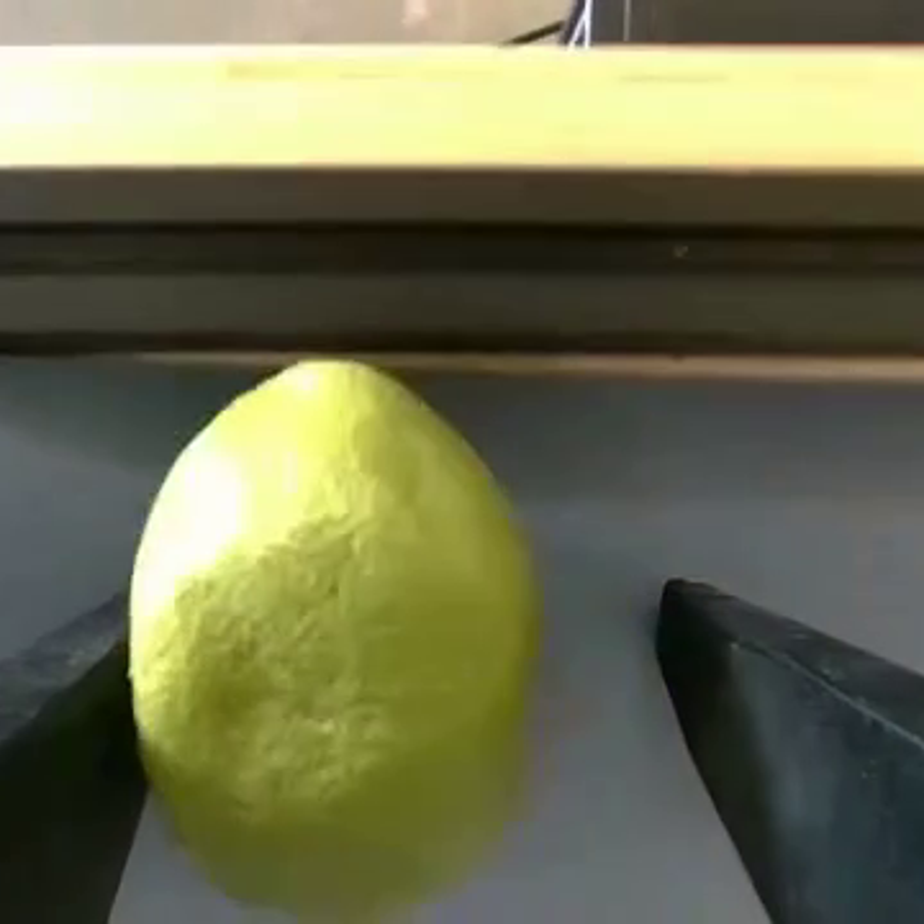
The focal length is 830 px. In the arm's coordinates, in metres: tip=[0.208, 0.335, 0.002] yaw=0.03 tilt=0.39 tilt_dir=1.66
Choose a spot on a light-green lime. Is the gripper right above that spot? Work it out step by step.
Light-green lime: at (334, 630)
Spot straight below the gripper: (422, 615)
Error right in the image ≈ -0.010 m
Error up in the image ≈ 0.003 m
Image right, in the arm's axes = (cos(yaw), sin(yaw)) = (cos(0.03), sin(0.03)) = (1.000, 0.030)
Image up, in the arm's axes = (-sin(yaw), cos(yaw)) = (-0.030, 1.000)
Move = error right · image right + error up · image up = -0.010 · (1.000, 0.030) + 0.003 · (-0.030, 1.000) = (-0.010, 0.003) m
Goal = tip + move = (0.208, 0.335) + (-0.010, 0.003) = (0.198, 0.338) m
Distance to move = √((-0.010)² + 0.003²) = 0.010 m
Lined up (within 0.02 m)? 0.010 < 0.02, so yes
